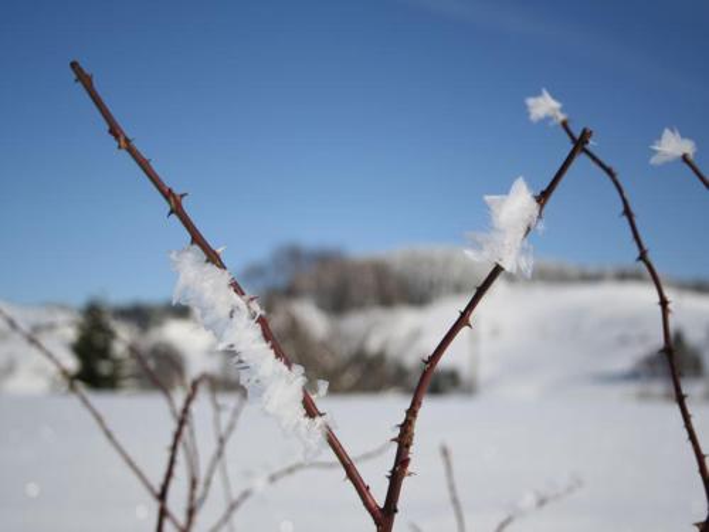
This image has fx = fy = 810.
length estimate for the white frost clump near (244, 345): 11 centimeters.
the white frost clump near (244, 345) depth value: 35 centimeters.
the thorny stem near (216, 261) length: 24 centimeters.
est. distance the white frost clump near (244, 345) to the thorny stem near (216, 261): 4 centimeters.
